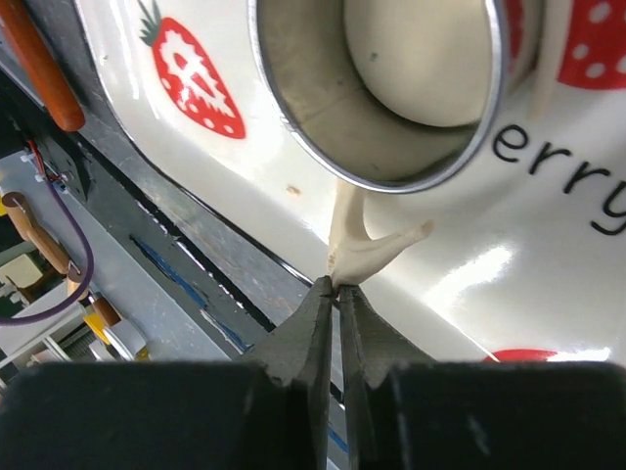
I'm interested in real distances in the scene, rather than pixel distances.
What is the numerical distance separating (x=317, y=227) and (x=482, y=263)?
0.08 metres

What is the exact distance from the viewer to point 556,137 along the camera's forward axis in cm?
10.0

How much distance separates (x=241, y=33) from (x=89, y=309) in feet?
2.45

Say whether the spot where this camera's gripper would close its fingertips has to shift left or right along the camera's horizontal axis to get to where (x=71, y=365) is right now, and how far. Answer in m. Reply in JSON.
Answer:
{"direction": "left", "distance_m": 0.029}

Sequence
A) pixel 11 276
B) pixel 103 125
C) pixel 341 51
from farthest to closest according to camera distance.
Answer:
pixel 11 276 → pixel 103 125 → pixel 341 51

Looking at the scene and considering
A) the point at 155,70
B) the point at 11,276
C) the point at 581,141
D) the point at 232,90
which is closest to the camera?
the point at 581,141

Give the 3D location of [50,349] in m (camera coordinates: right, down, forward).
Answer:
(-1.970, 0.859, 3.288)

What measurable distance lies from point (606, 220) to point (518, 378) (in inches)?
3.64

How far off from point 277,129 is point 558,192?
105 mm

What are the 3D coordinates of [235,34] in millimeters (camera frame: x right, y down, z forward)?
(-28, -73, 156)

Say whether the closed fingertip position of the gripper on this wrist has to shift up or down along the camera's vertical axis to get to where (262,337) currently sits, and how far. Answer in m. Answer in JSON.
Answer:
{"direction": "down", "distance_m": 0.061}

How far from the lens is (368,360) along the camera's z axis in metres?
0.08

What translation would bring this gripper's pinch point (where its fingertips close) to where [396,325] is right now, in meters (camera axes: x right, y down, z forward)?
(0.030, 0.024, 0.043)

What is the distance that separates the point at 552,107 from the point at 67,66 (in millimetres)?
298

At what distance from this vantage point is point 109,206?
1.305 ft

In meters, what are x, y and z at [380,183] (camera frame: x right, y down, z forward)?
(0.016, -0.012, 0.097)

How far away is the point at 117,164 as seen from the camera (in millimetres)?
332

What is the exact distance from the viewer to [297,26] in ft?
0.34

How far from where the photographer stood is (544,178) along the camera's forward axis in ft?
0.35

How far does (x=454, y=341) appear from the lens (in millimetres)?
171

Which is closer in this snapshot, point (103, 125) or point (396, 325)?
point (396, 325)

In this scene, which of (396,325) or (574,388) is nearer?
(574,388)

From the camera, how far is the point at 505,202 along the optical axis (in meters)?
0.12

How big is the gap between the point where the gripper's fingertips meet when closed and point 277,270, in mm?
106

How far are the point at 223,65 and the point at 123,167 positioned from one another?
7.49 inches

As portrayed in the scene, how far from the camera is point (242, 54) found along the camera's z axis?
159mm

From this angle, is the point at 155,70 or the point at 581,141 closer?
the point at 581,141
